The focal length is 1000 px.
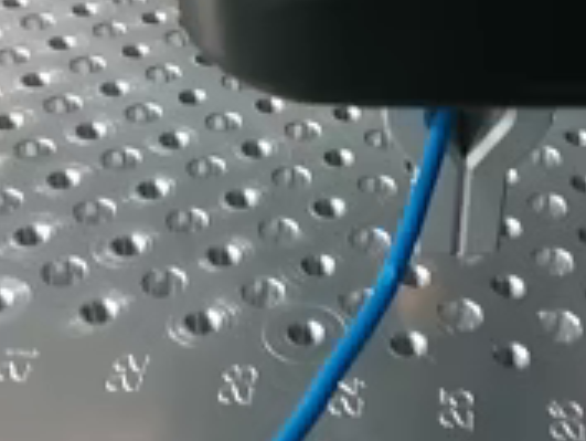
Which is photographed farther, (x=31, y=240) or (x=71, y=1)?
(x=71, y=1)

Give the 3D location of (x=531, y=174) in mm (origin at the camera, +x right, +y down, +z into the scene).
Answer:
(57, -11, 238)

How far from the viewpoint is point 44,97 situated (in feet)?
0.846

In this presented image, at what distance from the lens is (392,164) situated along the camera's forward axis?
0.240m

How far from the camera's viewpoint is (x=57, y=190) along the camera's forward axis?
229 mm

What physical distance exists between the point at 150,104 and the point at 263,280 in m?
0.072

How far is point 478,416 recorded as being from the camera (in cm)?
18.0

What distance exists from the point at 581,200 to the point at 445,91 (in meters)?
0.154

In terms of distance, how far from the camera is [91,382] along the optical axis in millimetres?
185

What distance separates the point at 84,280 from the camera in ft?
0.676

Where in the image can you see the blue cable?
(355, 329)

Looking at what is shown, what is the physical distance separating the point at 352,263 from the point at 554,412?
5.3 centimetres

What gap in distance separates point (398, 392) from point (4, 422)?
0.068 metres

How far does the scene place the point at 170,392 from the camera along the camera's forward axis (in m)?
0.183

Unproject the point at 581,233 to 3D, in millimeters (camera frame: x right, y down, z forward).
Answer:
(65, 3, 223)

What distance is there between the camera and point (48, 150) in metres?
0.242

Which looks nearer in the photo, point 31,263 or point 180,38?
point 31,263
